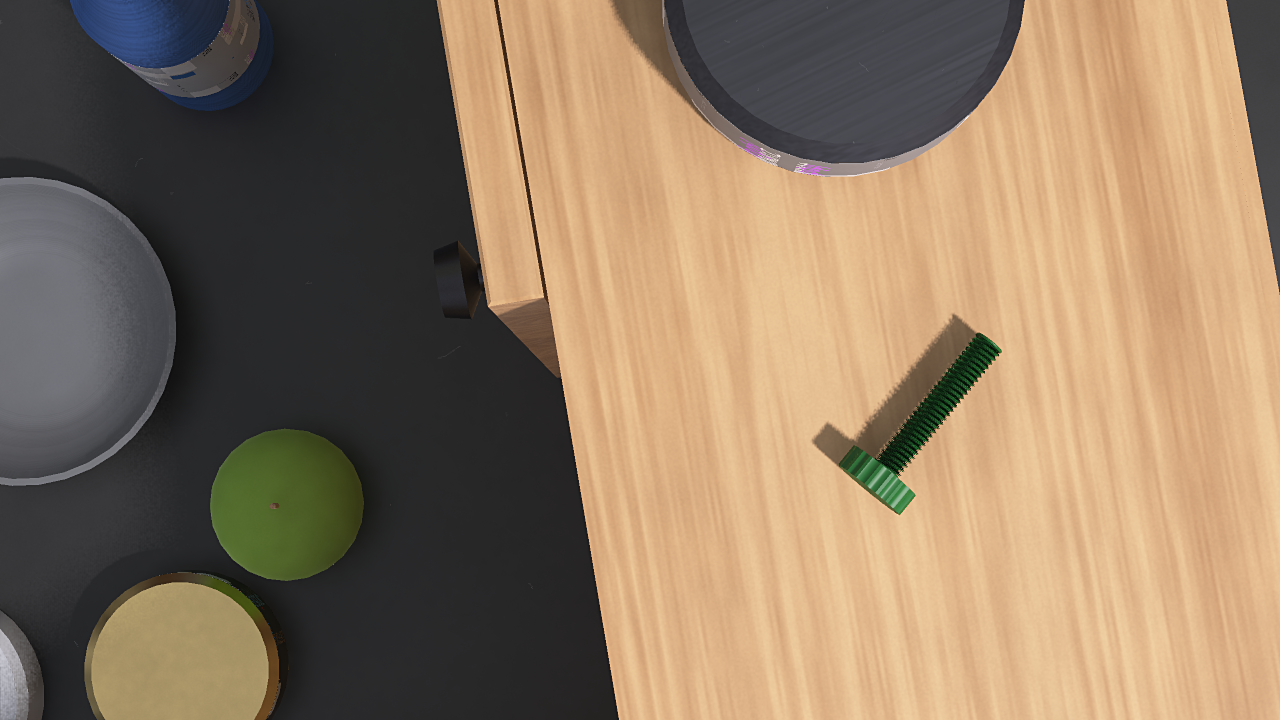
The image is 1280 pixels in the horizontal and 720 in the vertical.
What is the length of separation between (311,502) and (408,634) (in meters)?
0.091

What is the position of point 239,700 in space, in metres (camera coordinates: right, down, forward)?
(-0.174, 0.148, 1.024)

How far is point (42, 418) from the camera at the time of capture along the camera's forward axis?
1.060 meters

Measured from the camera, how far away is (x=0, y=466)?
3.412 ft

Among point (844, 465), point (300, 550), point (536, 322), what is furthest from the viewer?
point (300, 550)

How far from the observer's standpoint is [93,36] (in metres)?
0.930

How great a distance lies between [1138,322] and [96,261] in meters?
0.604

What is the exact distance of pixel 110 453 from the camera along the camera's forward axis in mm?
1032

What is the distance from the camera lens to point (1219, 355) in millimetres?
581

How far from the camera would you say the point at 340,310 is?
106.7 centimetres

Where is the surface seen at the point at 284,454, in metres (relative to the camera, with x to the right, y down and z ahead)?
(-0.152, 0.040, 1.009)

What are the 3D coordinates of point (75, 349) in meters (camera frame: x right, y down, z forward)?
(-0.254, -0.005, 1.062)

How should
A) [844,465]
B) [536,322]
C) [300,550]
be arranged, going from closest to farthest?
[844,465], [536,322], [300,550]

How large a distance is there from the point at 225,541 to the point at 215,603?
0.099ft

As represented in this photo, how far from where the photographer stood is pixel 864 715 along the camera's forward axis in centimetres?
57.7

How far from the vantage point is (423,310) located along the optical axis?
106.7 cm

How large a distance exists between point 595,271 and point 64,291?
54.1 centimetres

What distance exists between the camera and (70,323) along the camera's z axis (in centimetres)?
106.2

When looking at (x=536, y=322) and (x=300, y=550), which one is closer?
(x=536, y=322)

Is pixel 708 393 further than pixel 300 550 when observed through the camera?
No

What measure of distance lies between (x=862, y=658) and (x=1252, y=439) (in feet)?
0.360

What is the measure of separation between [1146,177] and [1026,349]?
0.170 ft
